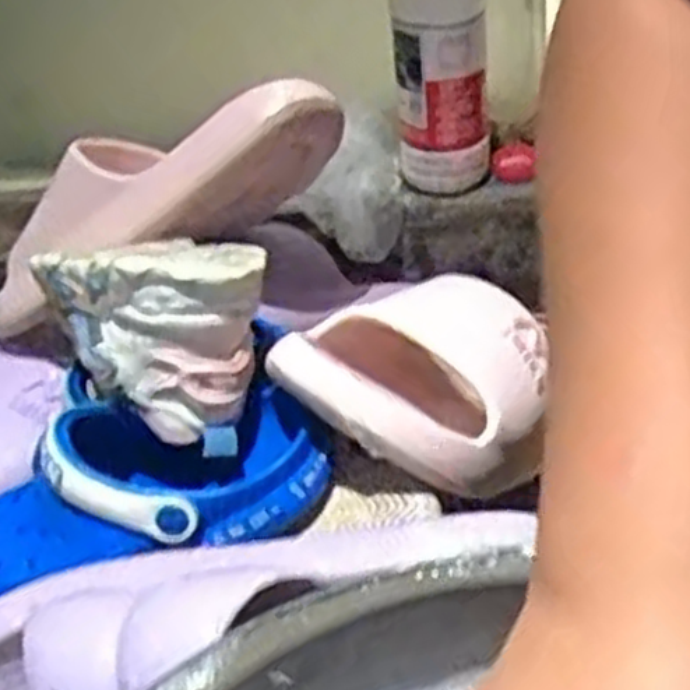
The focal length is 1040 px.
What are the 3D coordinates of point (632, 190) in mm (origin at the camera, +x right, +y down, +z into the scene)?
(86, -46, 305)

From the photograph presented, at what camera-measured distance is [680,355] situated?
278 millimetres

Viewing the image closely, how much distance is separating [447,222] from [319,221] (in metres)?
0.09

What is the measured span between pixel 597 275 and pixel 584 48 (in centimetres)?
8.9

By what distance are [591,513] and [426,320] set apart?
23.3cm

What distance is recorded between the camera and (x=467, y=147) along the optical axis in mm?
692

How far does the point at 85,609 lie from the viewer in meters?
0.41

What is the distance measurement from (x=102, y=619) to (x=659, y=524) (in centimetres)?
22.8

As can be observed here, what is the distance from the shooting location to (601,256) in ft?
0.99

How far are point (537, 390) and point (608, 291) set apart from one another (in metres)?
0.20

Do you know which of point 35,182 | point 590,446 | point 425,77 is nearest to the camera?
point 590,446

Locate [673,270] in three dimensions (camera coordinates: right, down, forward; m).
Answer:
(0.093, -0.021, 0.290)

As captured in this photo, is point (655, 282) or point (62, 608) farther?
point (62, 608)

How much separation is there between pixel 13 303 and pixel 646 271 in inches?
17.20

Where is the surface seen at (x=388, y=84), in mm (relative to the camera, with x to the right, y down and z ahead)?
(30, -178, 702)

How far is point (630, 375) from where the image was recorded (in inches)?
11.09

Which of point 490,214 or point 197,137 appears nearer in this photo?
point 197,137

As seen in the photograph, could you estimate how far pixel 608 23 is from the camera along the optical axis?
1.091 ft

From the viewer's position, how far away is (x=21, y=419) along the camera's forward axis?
0.62 metres

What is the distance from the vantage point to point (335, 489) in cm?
45.8

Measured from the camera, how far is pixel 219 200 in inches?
22.31

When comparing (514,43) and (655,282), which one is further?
(514,43)

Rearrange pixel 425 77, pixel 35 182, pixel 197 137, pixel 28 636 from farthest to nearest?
pixel 35 182, pixel 425 77, pixel 197 137, pixel 28 636
